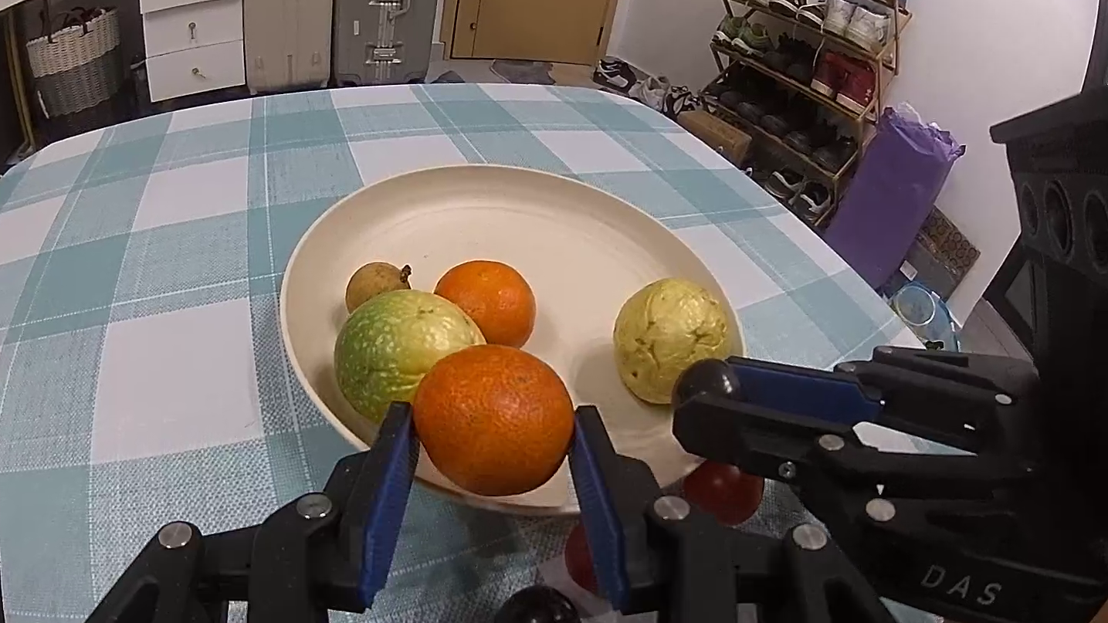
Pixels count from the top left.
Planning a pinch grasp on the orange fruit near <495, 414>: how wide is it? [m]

0.038

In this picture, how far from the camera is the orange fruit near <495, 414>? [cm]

10.2

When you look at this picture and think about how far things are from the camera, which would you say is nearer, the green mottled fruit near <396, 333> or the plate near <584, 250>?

green mottled fruit

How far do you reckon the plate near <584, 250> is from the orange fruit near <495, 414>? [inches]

6.6

